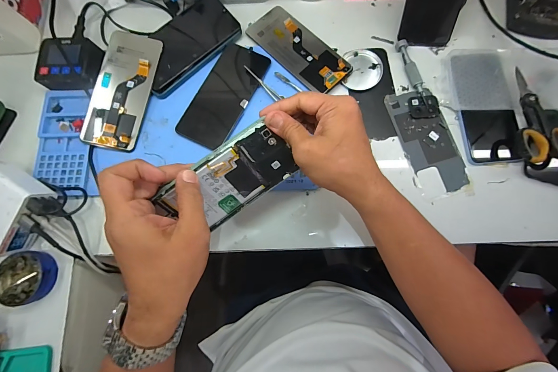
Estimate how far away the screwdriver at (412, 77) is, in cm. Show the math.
Edges: (397, 41), (427, 105)
Real size parallel to the image plane ≈ 10.7 cm
Size in pixels = √((427 - 397)² + (105 - 41)²) = 71 px
Focal length ≈ 270 px
Depth = focal length × real size / size in pixels = 270 × 10.7 / 71 = 40.7 cm
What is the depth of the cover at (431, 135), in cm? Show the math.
Edges: (405, 92), (449, 193)
Real size parallel to the image plane ≈ 15.9 cm
Size in pixels = √((449 - 405)² + (193 - 92)²) = 110 px
Depth = focal length × real size / size in pixels = 270 × 15.9 / 110 = 39.0 cm
